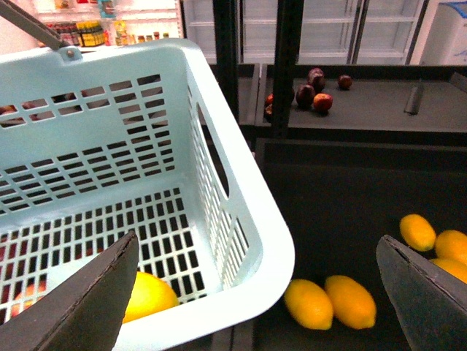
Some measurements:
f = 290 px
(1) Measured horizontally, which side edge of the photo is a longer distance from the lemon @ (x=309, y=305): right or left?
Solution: Left
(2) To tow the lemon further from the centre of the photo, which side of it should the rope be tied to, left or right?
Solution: Right
